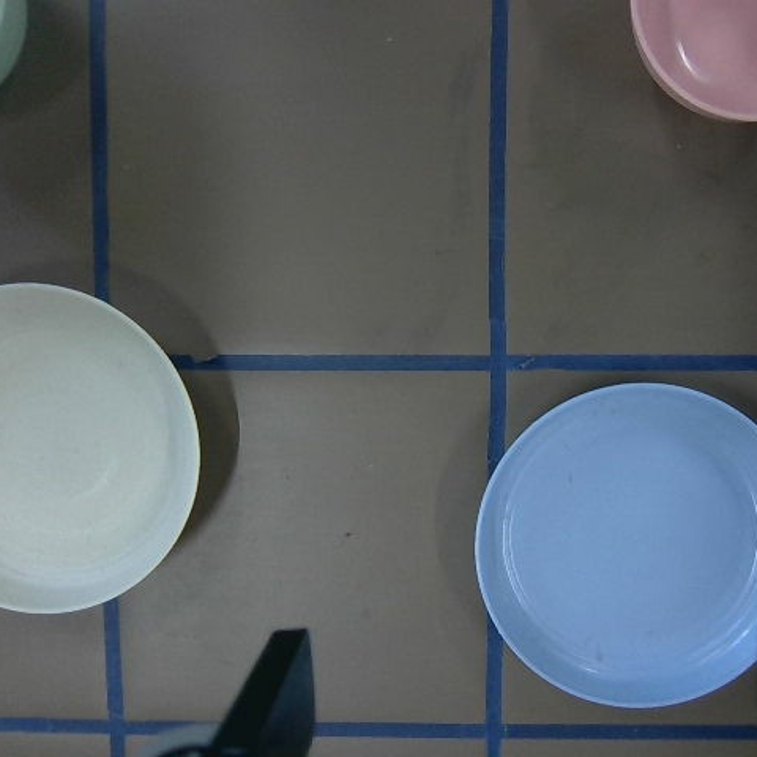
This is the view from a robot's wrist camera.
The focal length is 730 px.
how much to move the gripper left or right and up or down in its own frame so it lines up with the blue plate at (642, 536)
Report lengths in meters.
right by 0.093m, down by 0.071m

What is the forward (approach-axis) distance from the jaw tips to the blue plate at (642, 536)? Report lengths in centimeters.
30.0cm

